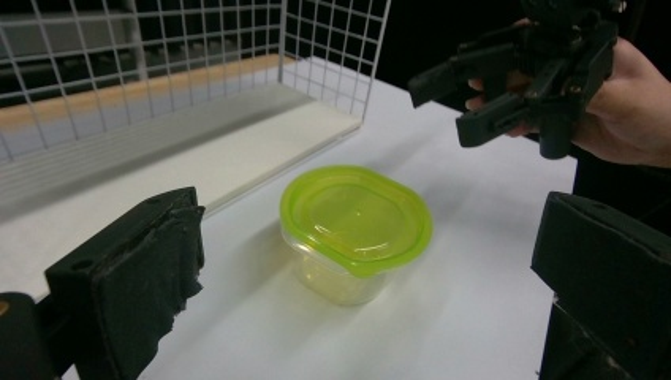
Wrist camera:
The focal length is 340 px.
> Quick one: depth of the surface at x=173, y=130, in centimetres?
The surface at x=173, y=130 sits about 36.7 cm away.
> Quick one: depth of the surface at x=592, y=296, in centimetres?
The surface at x=592, y=296 sits about 7.2 cm away.
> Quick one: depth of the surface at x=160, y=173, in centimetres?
The surface at x=160, y=173 sits about 30.9 cm away.
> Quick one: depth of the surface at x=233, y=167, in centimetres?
The surface at x=233, y=167 sits about 33.5 cm away.
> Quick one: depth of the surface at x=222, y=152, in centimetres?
The surface at x=222, y=152 sits about 35.1 cm away.
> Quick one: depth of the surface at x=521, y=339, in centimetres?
The surface at x=521, y=339 sits about 25.0 cm away.
